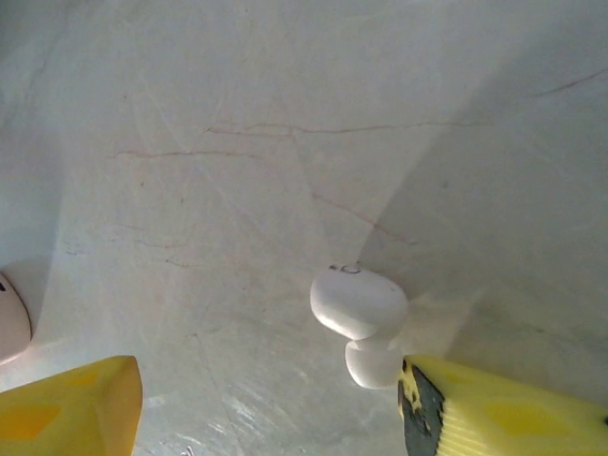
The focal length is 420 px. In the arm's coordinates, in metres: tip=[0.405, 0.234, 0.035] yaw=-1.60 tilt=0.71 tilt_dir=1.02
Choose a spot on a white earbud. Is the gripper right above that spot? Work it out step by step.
White earbud: pixel (358, 306)
Going straight down, the gripper lands at: (319, 343)
Gap right in the image ≈ 0.016 m
Gap up in the image ≈ 0.015 m
Image right, in the arm's axes = (cos(yaw), sin(yaw)) = (cos(-1.60), sin(-1.60)) = (-0.029, -1.000)
Image up, in the arm's axes = (-sin(yaw), cos(yaw)) = (1.000, -0.029)
Move = gap right × image right + gap up × image up = 0.016 × (-0.029, -1.000) + 0.015 × (1.000, -0.029) = (0.015, -0.016) m
Goal = tip + move = (0.405, 0.234) + (0.015, -0.016) = (0.420, 0.218) m
Length of the move = √(0.015² + (-0.016)²) = 0.022 m
Lined up (within 0.02 m)? 0.022 ≥ 0.02, so no
